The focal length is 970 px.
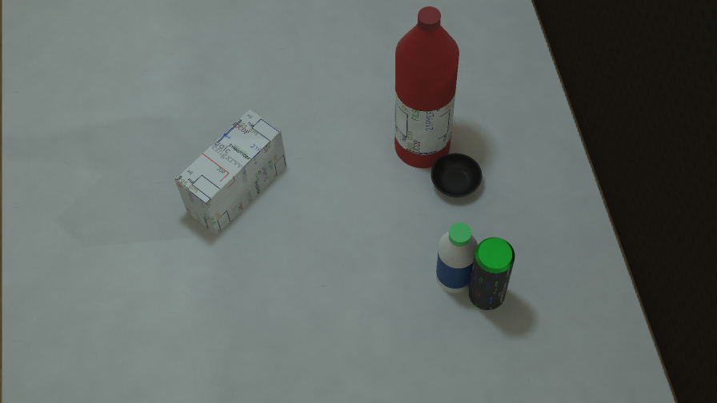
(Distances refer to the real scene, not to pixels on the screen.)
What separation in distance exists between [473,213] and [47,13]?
828 mm

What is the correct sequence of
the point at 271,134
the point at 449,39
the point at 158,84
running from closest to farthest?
1. the point at 449,39
2. the point at 271,134
3. the point at 158,84

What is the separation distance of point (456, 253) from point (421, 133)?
210 mm

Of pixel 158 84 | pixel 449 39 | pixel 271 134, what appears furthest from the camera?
pixel 158 84

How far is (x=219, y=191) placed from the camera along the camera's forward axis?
1.39m

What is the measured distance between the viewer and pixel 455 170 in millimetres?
1503

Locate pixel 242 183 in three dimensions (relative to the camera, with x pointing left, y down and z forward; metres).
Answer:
(0.172, -0.027, 1.434)

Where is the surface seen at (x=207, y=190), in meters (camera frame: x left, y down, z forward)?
(0.216, -0.016, 1.388)

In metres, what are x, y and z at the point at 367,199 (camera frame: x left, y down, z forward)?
(-0.014, -0.003, 1.487)

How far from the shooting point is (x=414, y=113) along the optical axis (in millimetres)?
1388

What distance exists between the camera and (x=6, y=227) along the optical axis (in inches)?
58.29

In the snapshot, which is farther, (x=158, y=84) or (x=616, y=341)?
(x=158, y=84)

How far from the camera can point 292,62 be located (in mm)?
1621

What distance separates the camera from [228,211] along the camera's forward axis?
57.05 inches

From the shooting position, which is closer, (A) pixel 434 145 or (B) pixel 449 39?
(B) pixel 449 39

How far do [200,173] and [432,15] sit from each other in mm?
408

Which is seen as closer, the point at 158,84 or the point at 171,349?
the point at 171,349

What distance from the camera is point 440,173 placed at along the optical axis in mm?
1497

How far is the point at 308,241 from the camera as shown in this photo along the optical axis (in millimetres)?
1454

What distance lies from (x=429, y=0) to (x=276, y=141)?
429 mm

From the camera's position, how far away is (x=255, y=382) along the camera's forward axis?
4.419 feet

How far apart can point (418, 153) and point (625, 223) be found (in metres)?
0.88

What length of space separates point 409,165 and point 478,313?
26.7 cm
